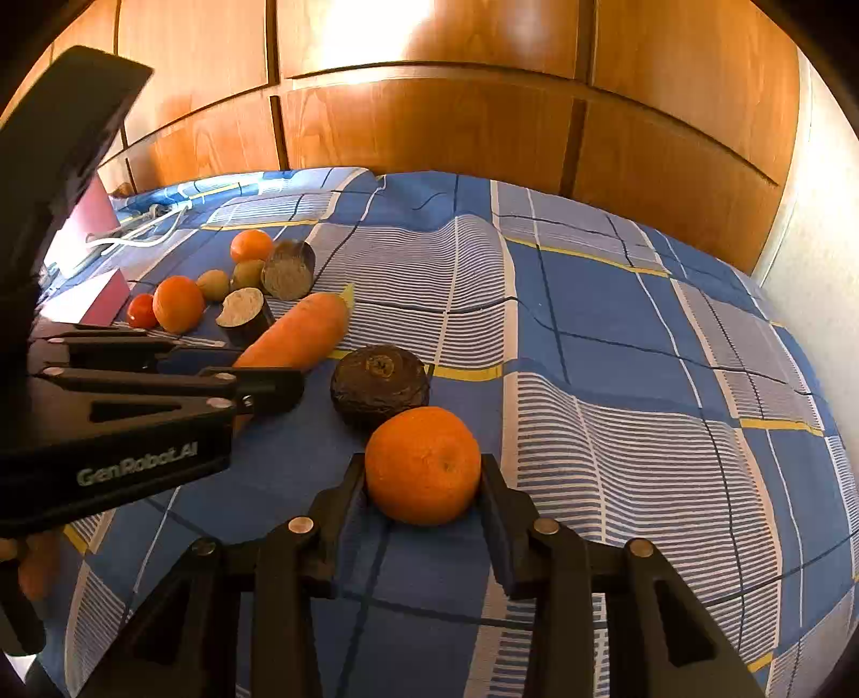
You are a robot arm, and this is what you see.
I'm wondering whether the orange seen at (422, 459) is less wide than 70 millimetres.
Yes.
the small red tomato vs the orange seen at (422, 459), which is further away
The small red tomato is more distant.
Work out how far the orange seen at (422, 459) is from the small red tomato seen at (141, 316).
229 millimetres or so.
